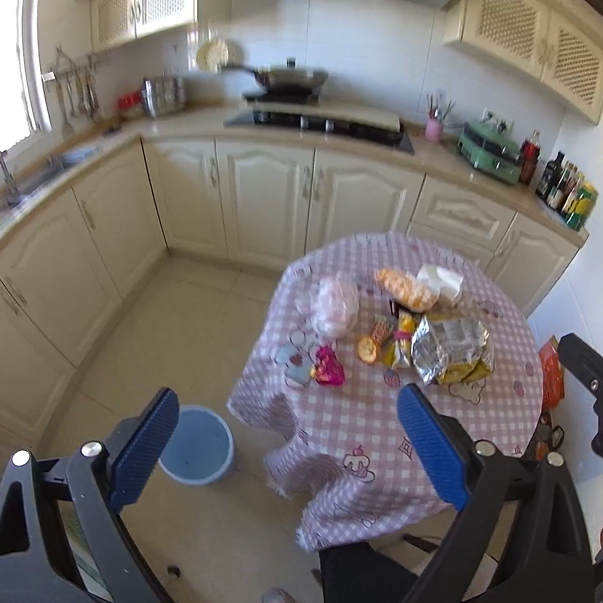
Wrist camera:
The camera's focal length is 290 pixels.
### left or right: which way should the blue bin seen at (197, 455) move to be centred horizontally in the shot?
right

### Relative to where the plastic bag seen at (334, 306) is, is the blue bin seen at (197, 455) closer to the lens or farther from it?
farther

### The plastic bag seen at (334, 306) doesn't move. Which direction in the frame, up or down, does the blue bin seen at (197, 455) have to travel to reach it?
up

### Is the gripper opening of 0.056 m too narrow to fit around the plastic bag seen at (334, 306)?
yep

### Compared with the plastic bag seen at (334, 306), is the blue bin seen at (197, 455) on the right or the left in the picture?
left

